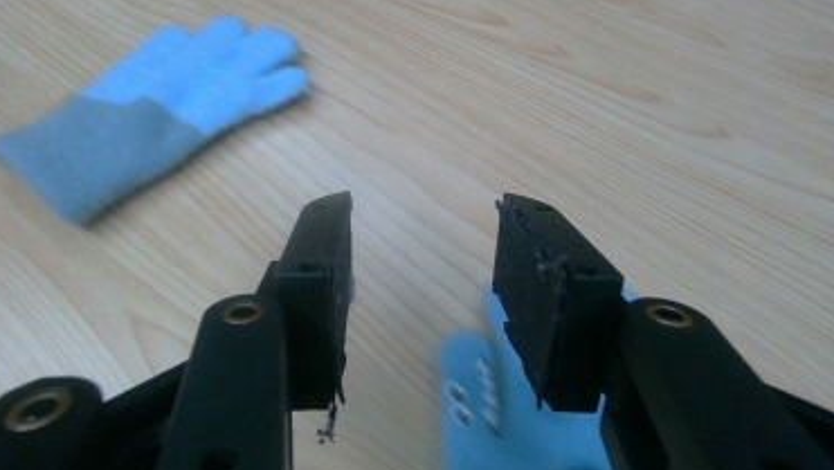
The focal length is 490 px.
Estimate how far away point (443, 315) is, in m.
0.18
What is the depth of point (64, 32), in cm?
25.1
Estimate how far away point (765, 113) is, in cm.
22.6
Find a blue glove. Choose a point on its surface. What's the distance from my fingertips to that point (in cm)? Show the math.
Where the fingertips would meet: at (415, 250), depth ≈ 11.2 cm
Blue glove: at (201, 82), depth ≈ 21.8 cm
Ahead = object depth - fingertip depth = 21.8 - 11.2 = 10.6 cm
Right of the fingertips ≈ -8.7 cm
Down from the fingertips ≈ -6.8 cm
Total distance = √(ahead² + right² + down²) = √(10.6² + (-8.7)² + (-6.8)²) = 15.3 cm
